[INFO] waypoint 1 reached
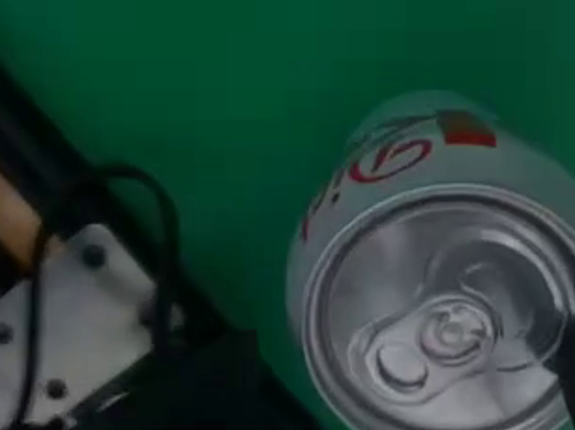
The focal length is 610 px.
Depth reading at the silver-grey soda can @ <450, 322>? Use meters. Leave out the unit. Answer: 0.105
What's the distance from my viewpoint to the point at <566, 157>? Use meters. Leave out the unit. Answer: 0.209
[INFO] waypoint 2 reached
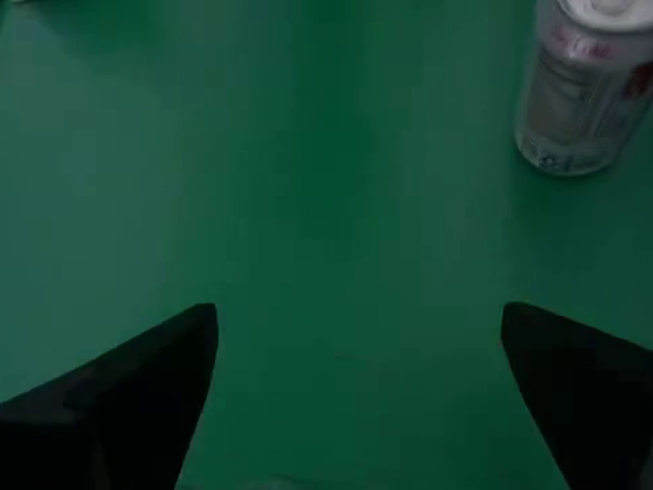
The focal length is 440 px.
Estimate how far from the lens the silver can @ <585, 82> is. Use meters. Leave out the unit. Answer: 0.205
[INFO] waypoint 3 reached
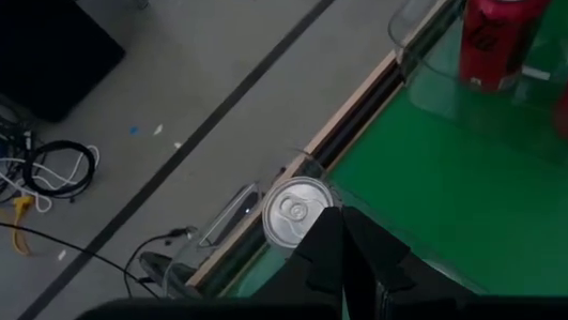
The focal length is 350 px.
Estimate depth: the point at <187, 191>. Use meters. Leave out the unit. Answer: 1.584
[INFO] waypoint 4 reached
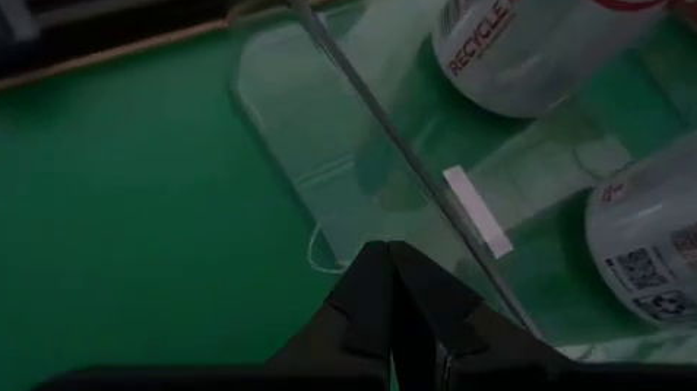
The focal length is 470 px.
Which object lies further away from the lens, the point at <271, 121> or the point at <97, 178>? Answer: point at <271, 121>
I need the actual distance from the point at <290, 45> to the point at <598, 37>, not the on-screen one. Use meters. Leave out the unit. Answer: 0.120
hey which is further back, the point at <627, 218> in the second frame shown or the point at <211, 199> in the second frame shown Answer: point at <211, 199> in the second frame shown
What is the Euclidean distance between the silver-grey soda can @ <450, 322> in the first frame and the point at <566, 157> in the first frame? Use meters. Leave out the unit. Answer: 0.131
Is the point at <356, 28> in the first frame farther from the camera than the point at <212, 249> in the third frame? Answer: No.
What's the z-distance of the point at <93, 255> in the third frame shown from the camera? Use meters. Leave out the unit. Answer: 1.609
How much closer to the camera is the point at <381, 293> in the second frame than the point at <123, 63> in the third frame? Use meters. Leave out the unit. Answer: 1.910
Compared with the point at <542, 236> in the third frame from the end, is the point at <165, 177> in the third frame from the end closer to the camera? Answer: No.
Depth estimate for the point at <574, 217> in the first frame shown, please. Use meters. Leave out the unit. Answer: 0.099
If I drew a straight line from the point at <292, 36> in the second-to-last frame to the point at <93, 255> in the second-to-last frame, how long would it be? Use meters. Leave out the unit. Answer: 1.413
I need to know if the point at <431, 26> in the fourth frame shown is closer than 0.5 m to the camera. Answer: Yes.
